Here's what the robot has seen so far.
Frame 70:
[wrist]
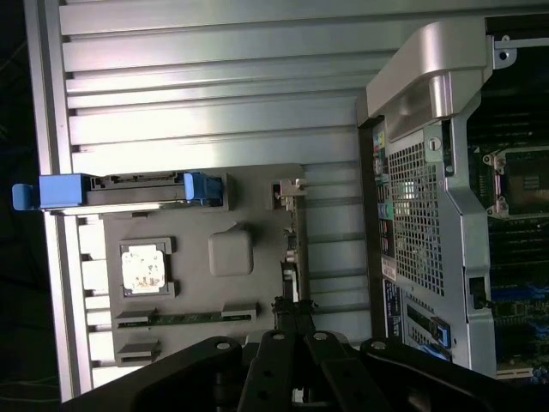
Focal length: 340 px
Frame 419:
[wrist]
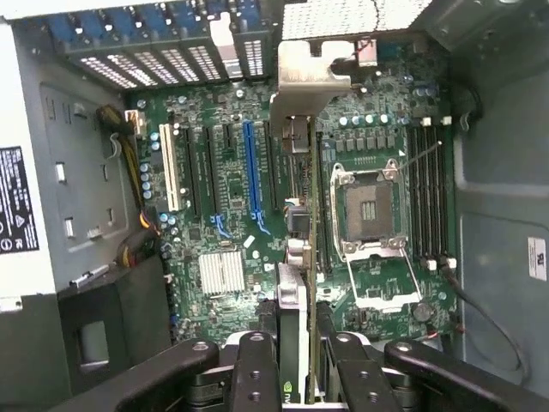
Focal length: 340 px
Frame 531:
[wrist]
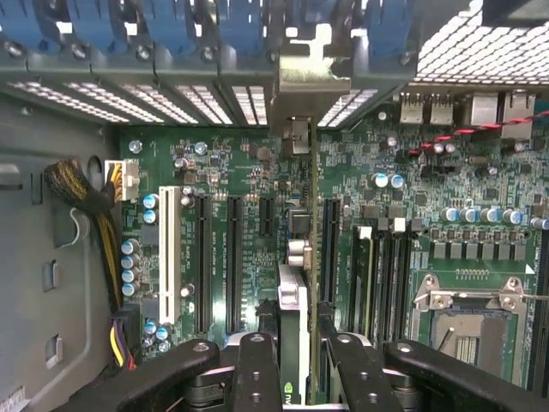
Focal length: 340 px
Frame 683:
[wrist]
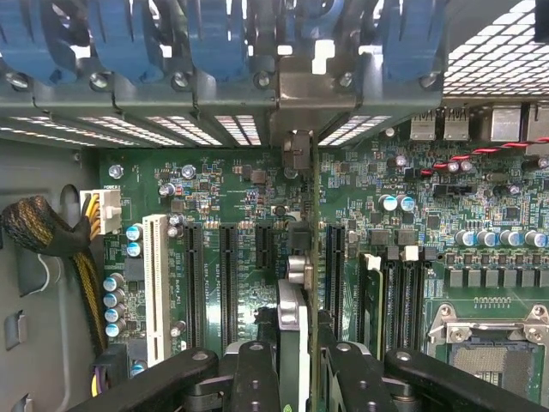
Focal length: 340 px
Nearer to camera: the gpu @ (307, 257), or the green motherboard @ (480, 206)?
The gpu
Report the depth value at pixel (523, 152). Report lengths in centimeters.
About 16.5 cm
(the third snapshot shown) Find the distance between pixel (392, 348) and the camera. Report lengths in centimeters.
About 10.0 cm
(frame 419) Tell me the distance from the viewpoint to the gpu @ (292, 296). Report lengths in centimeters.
About 13.4 cm
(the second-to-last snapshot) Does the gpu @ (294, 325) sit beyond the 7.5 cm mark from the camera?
Yes
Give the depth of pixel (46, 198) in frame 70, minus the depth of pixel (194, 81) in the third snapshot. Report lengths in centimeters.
9.4 cm
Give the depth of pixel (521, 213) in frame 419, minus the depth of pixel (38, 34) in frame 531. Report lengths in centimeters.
16.5 cm
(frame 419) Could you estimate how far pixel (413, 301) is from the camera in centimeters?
About 31.1 cm
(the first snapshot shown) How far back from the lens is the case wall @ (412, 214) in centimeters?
About 27.8 cm
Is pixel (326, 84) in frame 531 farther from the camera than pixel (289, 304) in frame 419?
No
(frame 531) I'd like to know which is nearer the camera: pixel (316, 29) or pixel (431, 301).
Pixel (316, 29)
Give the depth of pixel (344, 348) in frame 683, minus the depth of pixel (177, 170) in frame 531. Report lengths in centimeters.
-10.6 cm
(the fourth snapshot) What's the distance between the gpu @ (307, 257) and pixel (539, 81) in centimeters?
About 11.7 cm
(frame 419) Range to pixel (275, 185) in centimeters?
About 34.7 cm
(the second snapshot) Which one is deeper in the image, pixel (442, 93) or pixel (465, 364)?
Pixel (442, 93)
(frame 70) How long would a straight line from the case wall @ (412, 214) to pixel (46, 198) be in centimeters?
About 26.5 cm
